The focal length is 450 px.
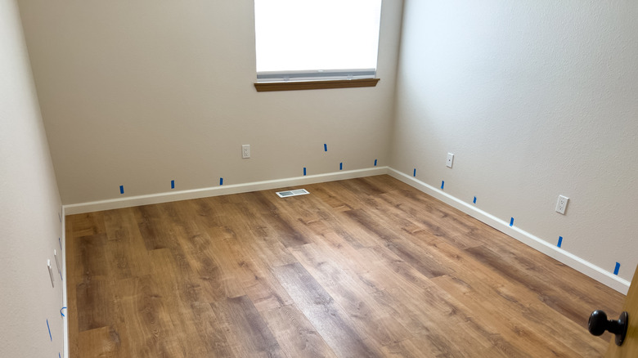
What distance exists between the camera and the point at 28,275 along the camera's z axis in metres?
1.28

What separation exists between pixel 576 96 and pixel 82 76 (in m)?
3.03

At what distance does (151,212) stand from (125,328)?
4.36 ft

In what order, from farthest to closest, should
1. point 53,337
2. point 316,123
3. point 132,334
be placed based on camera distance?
point 316,123
point 132,334
point 53,337

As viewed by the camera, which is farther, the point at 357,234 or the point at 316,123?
the point at 316,123

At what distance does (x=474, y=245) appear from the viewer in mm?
2908

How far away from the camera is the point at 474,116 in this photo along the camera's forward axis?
321 centimetres

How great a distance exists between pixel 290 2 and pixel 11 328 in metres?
2.96

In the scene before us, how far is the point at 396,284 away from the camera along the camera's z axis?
245cm

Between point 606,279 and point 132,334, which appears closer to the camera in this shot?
point 132,334

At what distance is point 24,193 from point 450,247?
2321mm

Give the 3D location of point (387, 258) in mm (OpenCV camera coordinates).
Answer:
(414, 484, 2723)

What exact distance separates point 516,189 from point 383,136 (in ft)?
4.60

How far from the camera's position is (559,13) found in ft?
8.37

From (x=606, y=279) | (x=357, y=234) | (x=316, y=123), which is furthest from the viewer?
(x=316, y=123)

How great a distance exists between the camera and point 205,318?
212 centimetres

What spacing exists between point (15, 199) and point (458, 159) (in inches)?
113

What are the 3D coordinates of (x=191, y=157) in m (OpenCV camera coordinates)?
(-0.97, -0.16, 3.41)

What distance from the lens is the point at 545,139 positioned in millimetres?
2729

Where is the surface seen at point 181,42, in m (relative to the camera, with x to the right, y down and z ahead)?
(-0.96, -0.95, 3.12)

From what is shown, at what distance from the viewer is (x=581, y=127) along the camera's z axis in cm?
251

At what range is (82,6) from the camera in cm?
280
